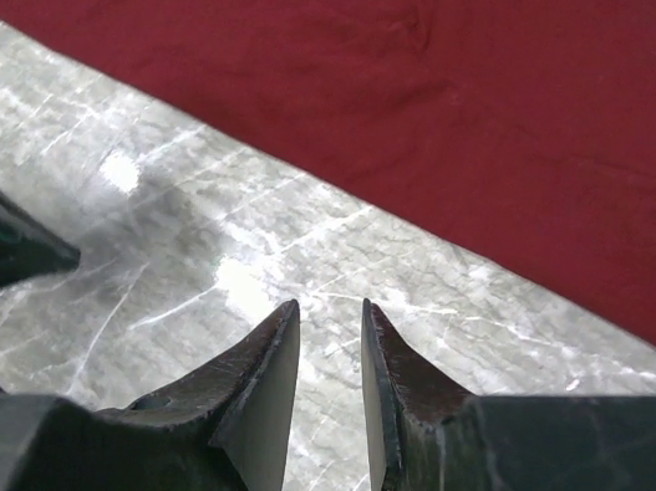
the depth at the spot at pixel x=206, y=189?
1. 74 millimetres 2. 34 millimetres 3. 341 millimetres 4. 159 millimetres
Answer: 3
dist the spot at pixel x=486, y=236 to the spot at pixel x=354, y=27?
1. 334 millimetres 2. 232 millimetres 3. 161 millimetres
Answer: 3
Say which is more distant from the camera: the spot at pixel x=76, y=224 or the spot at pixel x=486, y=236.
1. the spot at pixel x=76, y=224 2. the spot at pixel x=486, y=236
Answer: 1
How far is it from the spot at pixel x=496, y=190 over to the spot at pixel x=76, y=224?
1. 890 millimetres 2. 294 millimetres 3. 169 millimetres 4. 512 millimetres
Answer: 2
